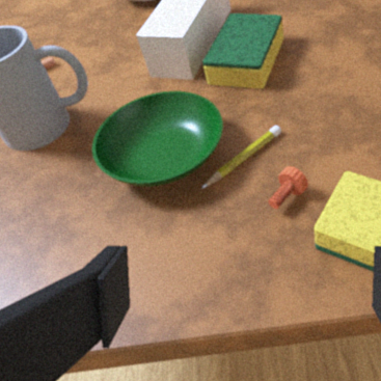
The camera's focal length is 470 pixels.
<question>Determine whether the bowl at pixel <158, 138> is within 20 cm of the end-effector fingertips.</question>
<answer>No.</answer>
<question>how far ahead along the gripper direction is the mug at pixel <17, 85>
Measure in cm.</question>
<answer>27.8 cm.</answer>
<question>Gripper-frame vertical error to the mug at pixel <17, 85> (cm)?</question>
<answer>Up by 5.9 cm.</answer>
